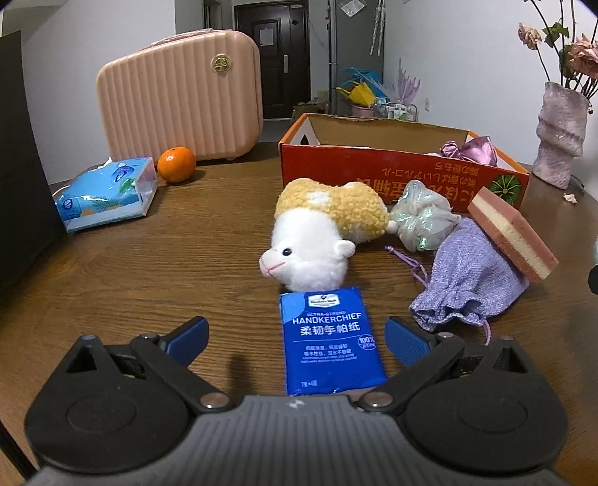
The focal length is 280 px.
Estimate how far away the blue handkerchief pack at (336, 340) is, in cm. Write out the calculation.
Real size ≈ 5.1 cm
Edge pixels: (283, 346), (374, 337)
Apparent size = √((374 - 283)² + (346 - 337)²) = 91 px
Depth = focal length · real size / apparent size = 280 · 5.1 / 91 = 15.7 cm
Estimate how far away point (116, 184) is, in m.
0.298
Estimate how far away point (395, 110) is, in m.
1.673
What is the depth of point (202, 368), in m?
0.164
